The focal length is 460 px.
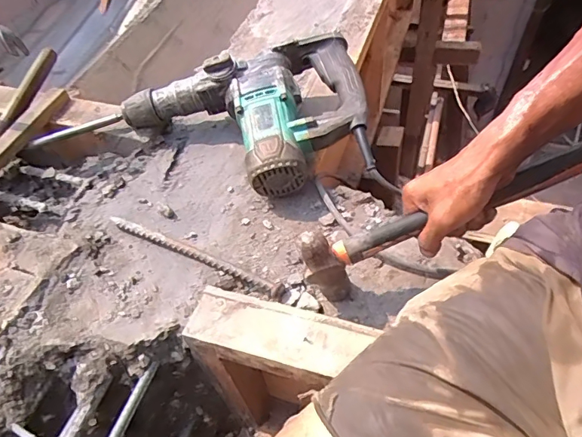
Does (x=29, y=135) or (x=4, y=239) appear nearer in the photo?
(x=4, y=239)

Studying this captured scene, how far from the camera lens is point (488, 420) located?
358 mm

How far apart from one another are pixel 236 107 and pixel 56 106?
0.347 m

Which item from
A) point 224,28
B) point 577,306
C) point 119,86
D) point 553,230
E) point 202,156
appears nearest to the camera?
point 577,306

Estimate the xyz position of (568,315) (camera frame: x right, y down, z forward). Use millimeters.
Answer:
(215, 75, 356)

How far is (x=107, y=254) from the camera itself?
612mm

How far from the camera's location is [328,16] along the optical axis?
94.2 centimetres

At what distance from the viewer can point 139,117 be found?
71.4 centimetres

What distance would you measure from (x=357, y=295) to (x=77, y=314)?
13.40 inches

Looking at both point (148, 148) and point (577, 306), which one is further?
point (148, 148)

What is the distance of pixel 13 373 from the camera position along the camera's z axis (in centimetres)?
52.3

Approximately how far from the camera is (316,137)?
62.7 centimetres

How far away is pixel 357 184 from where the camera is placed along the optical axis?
114.6cm

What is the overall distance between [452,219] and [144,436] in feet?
1.684

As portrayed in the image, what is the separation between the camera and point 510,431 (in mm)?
357

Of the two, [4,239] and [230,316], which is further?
[4,239]

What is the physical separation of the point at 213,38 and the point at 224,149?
2.037 ft

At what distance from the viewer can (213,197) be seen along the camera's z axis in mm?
674

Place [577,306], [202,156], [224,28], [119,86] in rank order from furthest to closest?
[224,28] > [119,86] > [202,156] > [577,306]

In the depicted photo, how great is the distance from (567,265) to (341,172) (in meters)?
0.769

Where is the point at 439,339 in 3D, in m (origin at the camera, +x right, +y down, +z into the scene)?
(0.125, 0.102, 0.386)

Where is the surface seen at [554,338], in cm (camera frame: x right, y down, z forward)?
(20.4, 9.3, 35.5)

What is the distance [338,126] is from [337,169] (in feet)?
1.623
